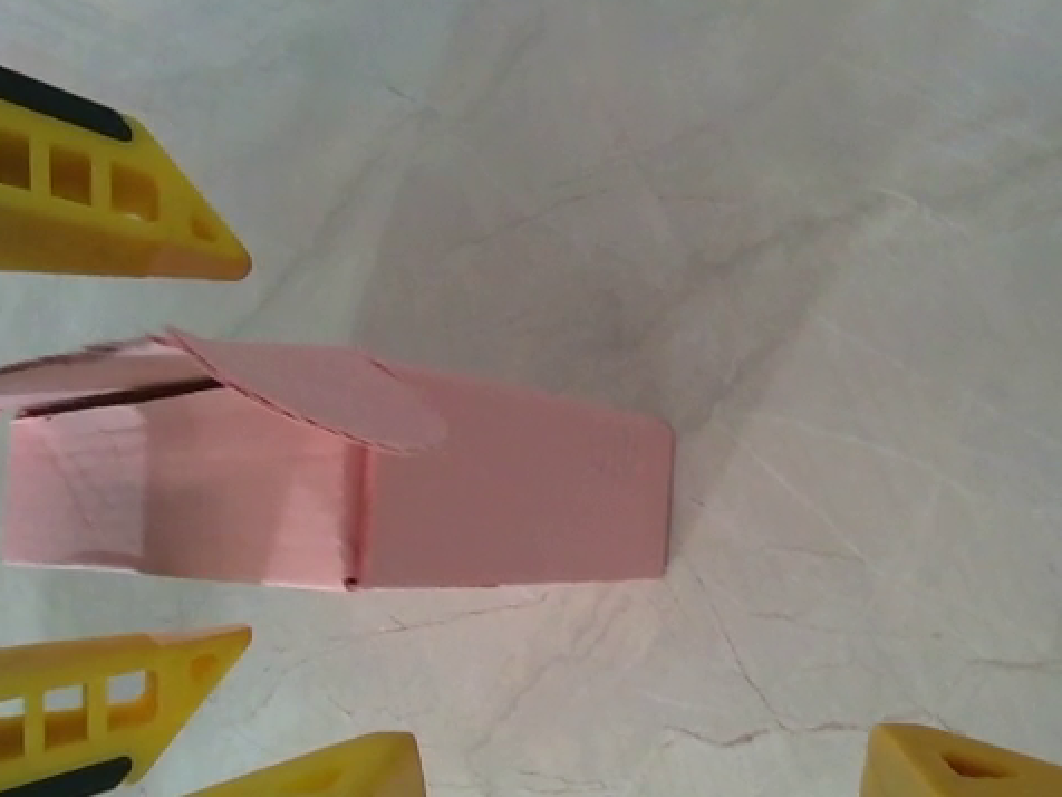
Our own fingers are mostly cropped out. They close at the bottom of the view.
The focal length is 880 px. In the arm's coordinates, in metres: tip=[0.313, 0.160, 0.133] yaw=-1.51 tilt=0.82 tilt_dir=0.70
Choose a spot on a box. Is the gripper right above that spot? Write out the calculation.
Box: pixel (480, 498)
Going straight down, the gripper lands at: (939, 681)
Gap right in the picture ~ -0.069 m
Gap up in the picture ~ 0.039 m
Picture right, in the arm's axes = (cos(yaw), sin(yaw)) = (cos(-1.51), sin(-1.51)) = (0.061, -0.998)
Picture up, in the arm's axes = (-sin(yaw), cos(yaw)) = (0.998, 0.061)
Move = gap right * picture right + gap up * picture up = -0.069 * (0.061, -0.998) + 0.039 * (0.998, 0.061) = (0.035, 0.071) m
Target = tip + move = (0.313, 0.160) + (0.035, 0.071) = (0.348, 0.231) m
Distance to move = sqrt(0.035**2 + 0.071**2) = 0.079 m
Lined up (within 0.02 m)? 0.079 >= 0.02, so no
